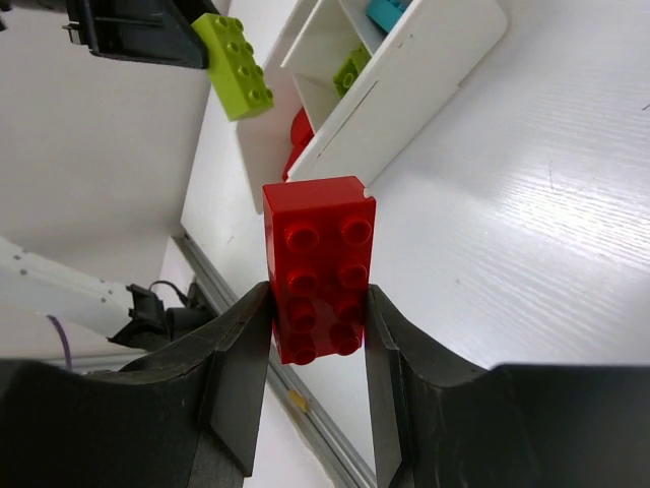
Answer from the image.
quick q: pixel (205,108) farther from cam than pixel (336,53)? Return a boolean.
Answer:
true
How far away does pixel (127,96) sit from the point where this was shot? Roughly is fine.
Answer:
74cm
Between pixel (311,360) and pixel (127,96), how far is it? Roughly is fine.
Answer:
77cm
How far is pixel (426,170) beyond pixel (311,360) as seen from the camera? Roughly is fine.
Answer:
20cm
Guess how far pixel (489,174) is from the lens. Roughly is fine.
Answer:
30cm
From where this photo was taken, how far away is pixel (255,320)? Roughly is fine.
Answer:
11cm
